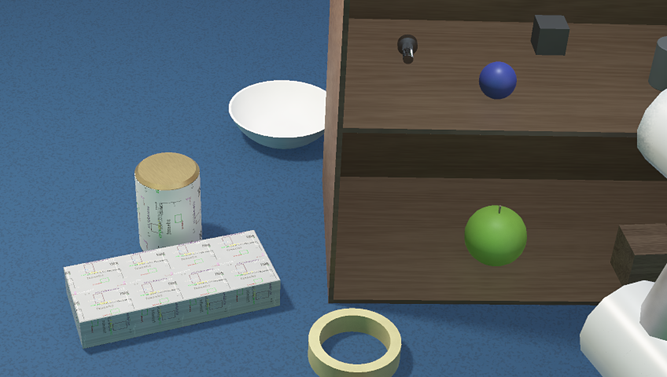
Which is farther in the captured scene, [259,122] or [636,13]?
[259,122]

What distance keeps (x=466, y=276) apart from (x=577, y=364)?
17.3 cm

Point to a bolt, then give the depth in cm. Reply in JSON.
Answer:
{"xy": [407, 47], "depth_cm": 124.8}

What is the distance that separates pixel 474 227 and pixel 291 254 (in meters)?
0.221

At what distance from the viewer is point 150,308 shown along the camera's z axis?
119.9 cm

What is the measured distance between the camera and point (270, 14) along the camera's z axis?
185.7cm

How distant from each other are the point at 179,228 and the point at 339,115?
0.903 feet

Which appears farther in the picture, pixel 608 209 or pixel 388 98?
pixel 608 209

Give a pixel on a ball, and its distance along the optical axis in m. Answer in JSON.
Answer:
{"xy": [497, 80], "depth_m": 1.171}

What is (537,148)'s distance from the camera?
1.456m

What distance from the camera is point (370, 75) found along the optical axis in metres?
1.228

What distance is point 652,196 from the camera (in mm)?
1463

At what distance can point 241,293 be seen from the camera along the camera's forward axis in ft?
4.050

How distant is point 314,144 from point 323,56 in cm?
25.4

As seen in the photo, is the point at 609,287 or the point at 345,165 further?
the point at 345,165

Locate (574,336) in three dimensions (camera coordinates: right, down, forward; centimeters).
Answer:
(26.8, 16.5, 124.6)

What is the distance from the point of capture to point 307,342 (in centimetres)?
122.0

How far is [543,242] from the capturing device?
137.4cm

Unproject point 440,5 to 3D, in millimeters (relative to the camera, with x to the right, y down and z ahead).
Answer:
(127, -218, 1332)
